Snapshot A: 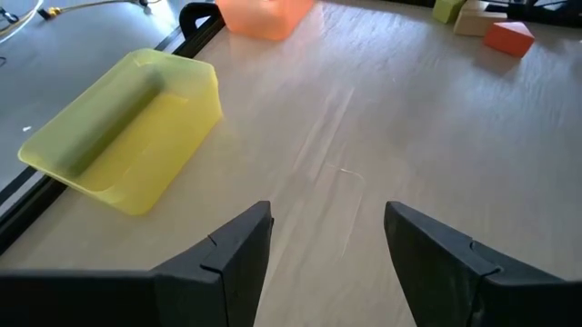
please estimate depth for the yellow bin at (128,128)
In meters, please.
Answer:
Depth: 0.378 meters.
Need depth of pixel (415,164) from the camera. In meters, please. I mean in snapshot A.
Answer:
Depth: 0.320 meters.
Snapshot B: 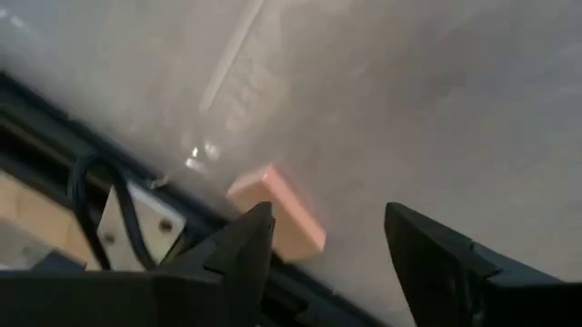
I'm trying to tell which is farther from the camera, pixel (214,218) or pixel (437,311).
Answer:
Pixel (214,218) is more distant.
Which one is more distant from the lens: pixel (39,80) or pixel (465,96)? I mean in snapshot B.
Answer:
That would be pixel (39,80).
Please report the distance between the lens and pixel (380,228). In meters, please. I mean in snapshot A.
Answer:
0.282 meters, roughly.
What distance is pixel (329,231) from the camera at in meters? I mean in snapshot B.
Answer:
Its depth is about 0.191 meters.
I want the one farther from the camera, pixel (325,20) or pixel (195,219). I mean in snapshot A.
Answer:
Pixel (325,20), it's more distant.
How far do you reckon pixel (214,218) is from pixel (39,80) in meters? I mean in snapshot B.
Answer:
I'd say 0.136 meters.
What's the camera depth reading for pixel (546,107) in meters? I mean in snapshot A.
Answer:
Pixel (546,107) sits about 0.351 meters away.
